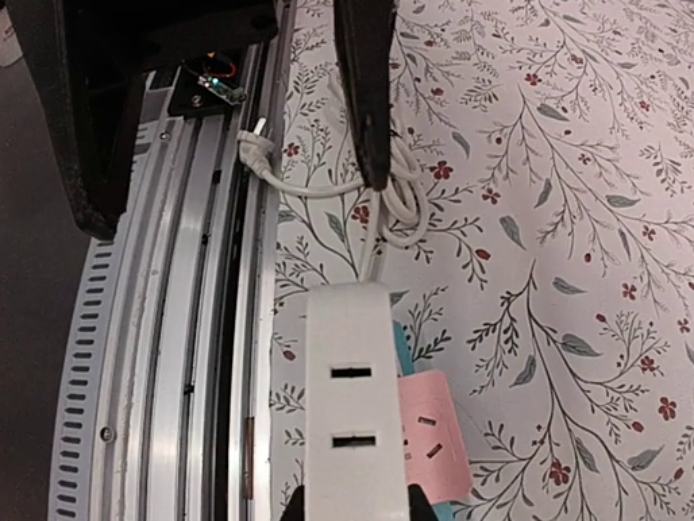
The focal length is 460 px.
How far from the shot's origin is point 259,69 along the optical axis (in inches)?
17.77

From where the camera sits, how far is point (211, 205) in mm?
373

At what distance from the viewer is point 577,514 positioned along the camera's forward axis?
235 millimetres

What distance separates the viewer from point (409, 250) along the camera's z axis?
334 millimetres

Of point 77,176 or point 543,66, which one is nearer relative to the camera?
point 77,176

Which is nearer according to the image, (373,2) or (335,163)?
(373,2)

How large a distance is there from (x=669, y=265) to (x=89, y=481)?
471 millimetres

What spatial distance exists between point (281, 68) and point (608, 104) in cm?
33.8

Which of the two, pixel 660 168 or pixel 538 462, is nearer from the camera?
pixel 538 462

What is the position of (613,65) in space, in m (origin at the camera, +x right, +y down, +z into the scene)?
(0.298, -0.220, 0.426)

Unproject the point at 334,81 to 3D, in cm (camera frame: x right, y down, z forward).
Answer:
(-1.3, -17.4, 42.6)

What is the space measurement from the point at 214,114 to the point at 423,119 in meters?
0.20

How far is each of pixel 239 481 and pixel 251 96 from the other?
1.133 feet

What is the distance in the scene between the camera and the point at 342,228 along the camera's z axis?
0.35 meters

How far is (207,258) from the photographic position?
1.156 ft

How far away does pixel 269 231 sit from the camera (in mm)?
355

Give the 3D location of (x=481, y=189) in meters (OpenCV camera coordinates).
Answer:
(0.107, -0.057, 0.356)

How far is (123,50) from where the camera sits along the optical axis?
4.83 inches

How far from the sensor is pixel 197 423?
0.944ft

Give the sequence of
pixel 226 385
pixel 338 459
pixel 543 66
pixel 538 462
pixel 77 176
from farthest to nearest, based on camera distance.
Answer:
1. pixel 543 66
2. pixel 226 385
3. pixel 538 462
4. pixel 77 176
5. pixel 338 459

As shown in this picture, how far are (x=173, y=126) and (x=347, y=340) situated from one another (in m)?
0.41

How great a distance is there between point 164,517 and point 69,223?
274 mm

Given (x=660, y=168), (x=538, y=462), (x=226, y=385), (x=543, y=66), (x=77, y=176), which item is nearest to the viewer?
(x=77, y=176)
